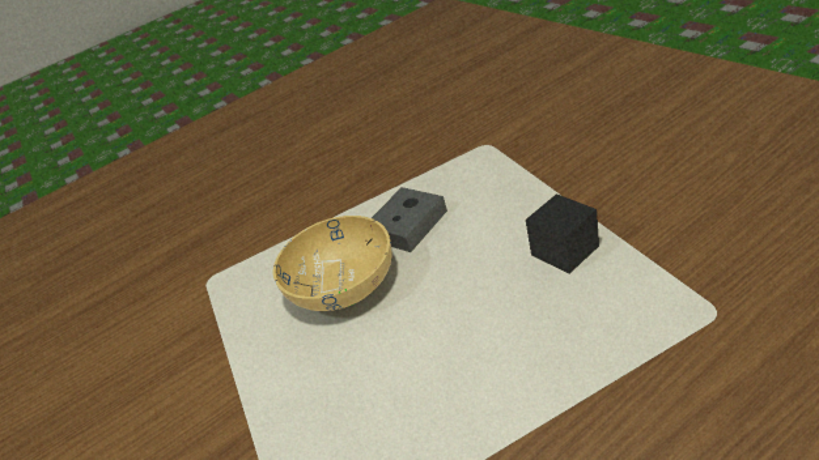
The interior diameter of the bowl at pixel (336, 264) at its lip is 0.102 m.
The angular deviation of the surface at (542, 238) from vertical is 0°.
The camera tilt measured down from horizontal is 38°.
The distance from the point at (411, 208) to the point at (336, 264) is 0.090 m.
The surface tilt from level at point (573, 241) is 89°.
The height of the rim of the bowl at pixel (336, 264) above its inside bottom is 0.034 m.
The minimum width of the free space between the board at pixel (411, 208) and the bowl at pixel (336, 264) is 0.009 m.
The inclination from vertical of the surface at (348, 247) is 51°.
